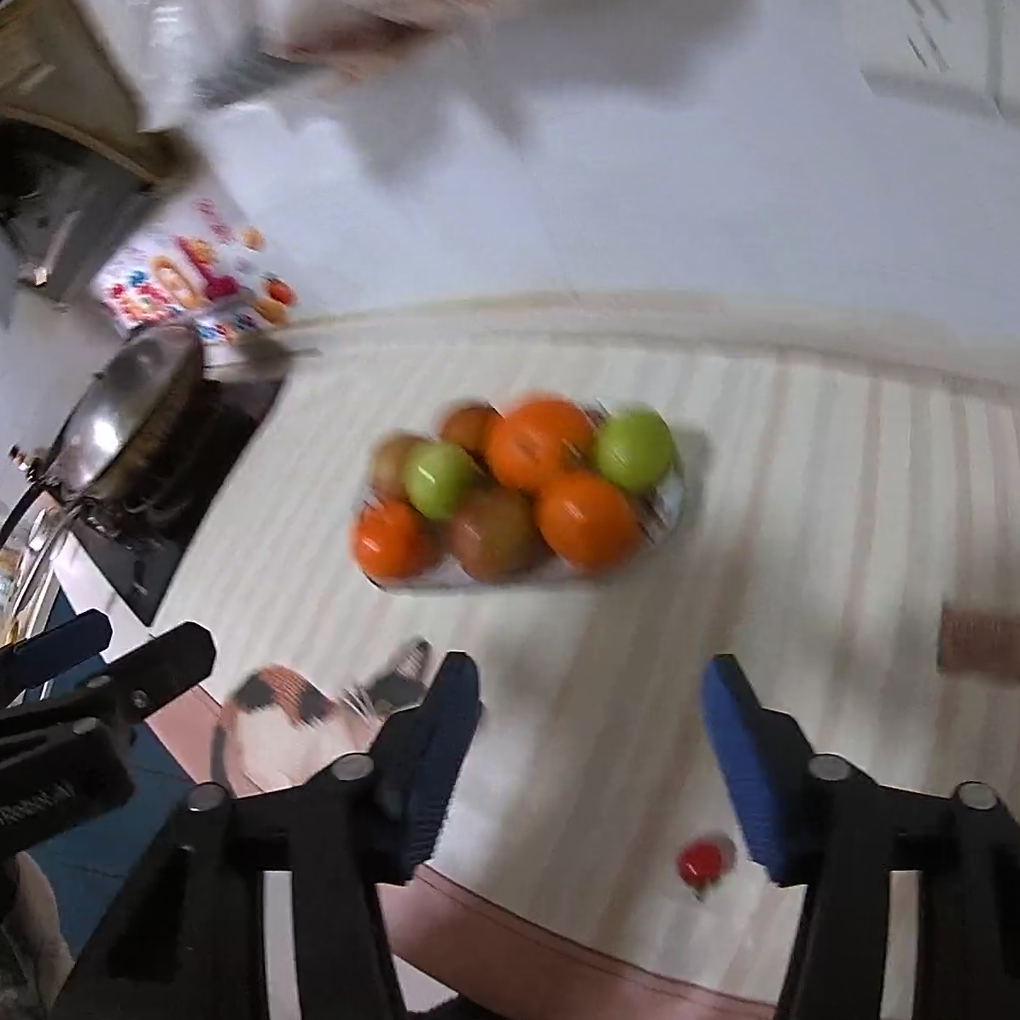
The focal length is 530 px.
Input: For a person standing opposite the camera and facing it, which side of the small orange at x=585, y=518 is the brown card at x=978, y=642 on from their point of view, right or left?
Output: Left.
Input: Suppose the camera faces due south. Is the brown card at x=978, y=642 on the west or east side of the small orange at x=585, y=518?
Output: West.
